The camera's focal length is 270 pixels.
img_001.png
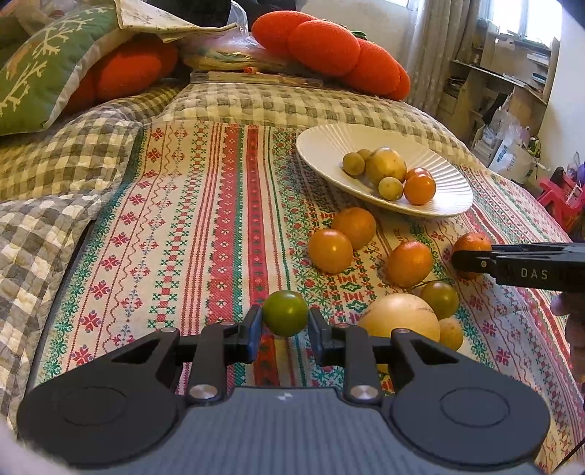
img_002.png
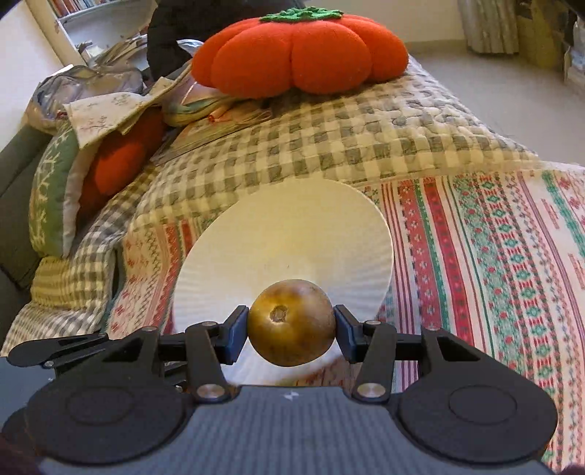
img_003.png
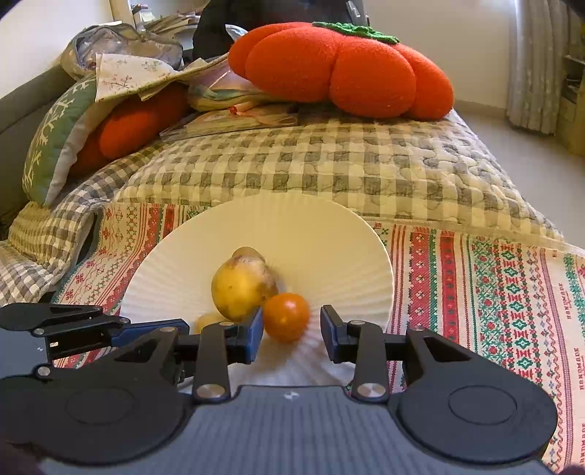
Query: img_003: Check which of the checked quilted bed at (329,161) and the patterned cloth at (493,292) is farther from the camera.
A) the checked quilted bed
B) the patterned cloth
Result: A
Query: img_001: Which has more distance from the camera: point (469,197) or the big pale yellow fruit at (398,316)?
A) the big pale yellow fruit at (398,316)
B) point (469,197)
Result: B
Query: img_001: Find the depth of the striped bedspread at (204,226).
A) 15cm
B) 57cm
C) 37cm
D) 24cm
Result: D
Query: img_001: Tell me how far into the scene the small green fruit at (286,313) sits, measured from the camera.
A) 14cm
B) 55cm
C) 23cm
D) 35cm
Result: A
